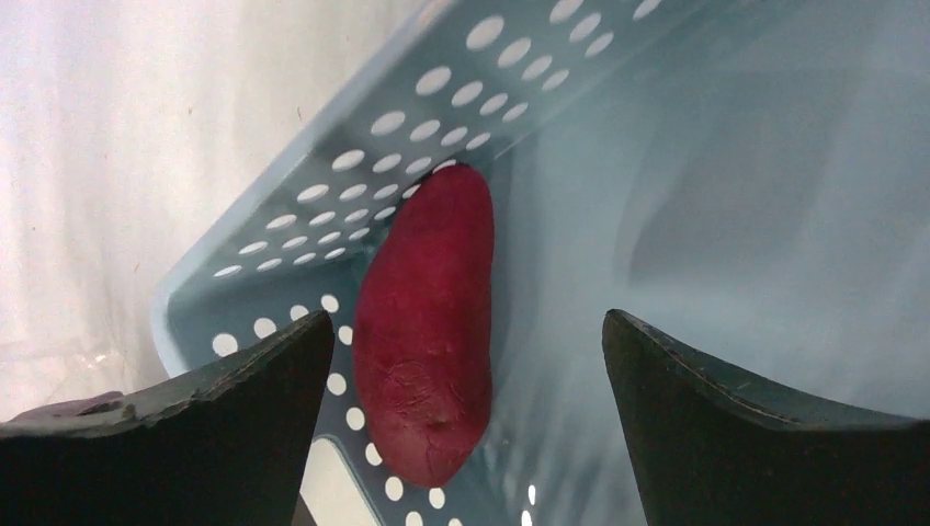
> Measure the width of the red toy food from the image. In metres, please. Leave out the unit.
0.044
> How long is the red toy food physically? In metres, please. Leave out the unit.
0.102
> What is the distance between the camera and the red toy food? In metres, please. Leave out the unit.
0.147
